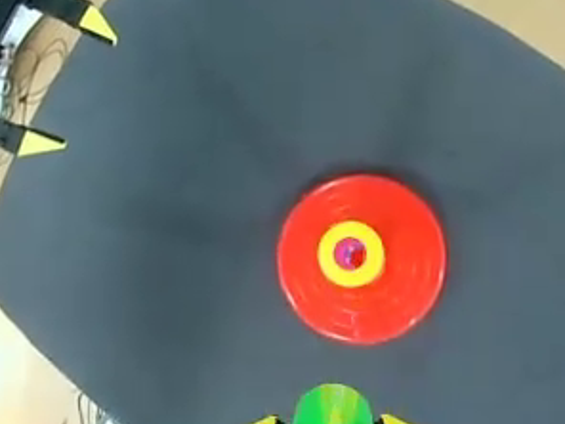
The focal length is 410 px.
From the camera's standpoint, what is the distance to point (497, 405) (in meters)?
0.36

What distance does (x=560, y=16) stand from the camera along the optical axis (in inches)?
40.40

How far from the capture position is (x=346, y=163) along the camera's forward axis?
42.6 cm

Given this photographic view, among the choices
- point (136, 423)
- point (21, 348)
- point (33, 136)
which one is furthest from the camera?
point (21, 348)

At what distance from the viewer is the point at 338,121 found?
0.43 m

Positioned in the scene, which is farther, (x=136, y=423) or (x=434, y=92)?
(x=136, y=423)

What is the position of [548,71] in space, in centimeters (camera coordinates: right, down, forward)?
(30.5, -18.3, 38.7)

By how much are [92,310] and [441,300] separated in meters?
0.42

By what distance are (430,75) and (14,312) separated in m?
0.65

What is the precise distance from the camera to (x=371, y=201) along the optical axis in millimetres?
394

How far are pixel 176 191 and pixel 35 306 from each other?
283mm

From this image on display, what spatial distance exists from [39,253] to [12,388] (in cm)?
139.4

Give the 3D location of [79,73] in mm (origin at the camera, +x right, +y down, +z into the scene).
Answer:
(-305, -214, 524)

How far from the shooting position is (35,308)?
1.634ft

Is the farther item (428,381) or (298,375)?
(298,375)

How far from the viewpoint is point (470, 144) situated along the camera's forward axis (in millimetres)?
399

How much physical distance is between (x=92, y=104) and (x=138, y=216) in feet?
0.61

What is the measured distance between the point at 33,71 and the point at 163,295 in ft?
5.79

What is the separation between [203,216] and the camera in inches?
17.85

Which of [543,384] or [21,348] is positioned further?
[21,348]

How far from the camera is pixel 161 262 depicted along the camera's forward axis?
459 millimetres

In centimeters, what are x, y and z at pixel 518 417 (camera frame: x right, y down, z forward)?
(25.8, 22.3, 34.9)

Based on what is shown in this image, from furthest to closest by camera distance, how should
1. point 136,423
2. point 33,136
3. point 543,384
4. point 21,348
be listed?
point 21,348 > point 136,423 > point 543,384 > point 33,136
